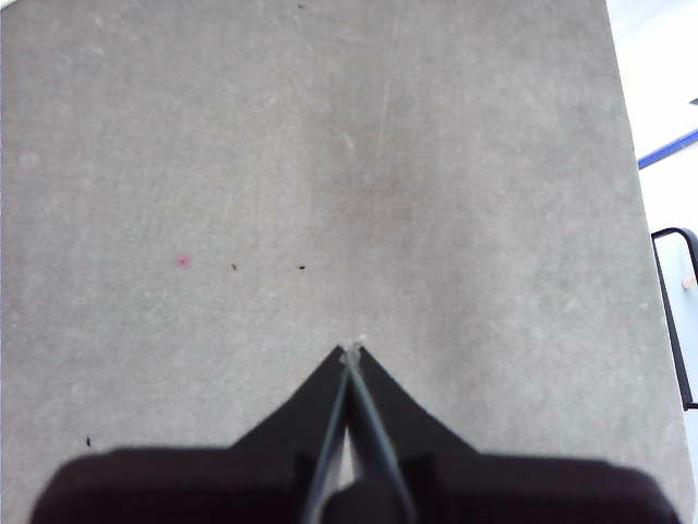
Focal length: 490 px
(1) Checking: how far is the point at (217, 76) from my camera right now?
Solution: 40.0 centimeters.
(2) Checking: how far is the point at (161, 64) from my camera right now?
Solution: 38.6 centimeters.
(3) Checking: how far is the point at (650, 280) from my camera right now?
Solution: 51.5 centimeters.
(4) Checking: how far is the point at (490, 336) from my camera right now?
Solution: 43.4 centimeters.
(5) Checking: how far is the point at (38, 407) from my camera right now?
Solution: 30.8 centimeters.
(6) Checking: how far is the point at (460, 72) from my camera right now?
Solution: 49.0 centimeters.
